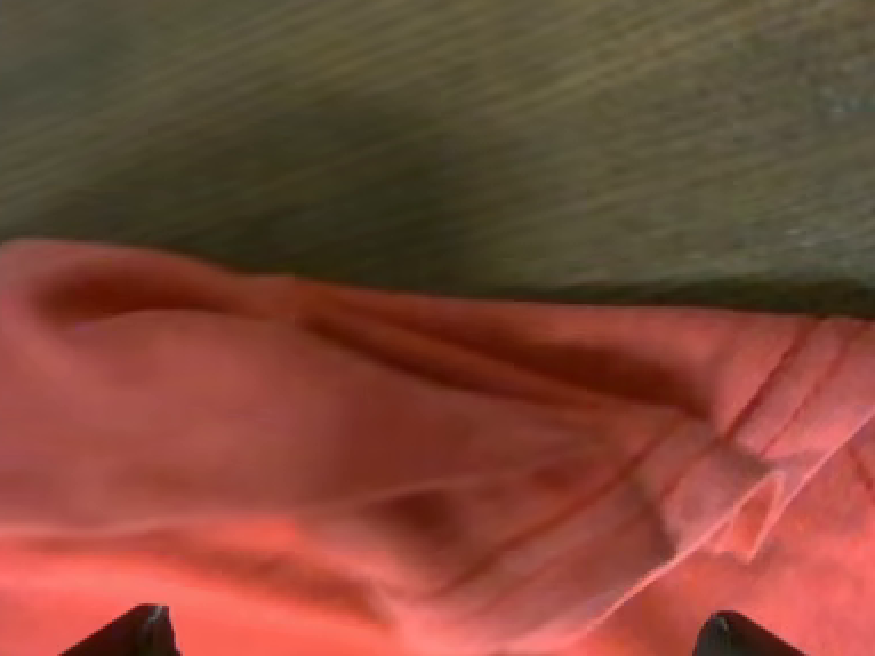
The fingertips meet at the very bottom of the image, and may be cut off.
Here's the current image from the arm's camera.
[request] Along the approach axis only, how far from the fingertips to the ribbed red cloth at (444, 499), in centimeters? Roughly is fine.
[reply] 4 cm.
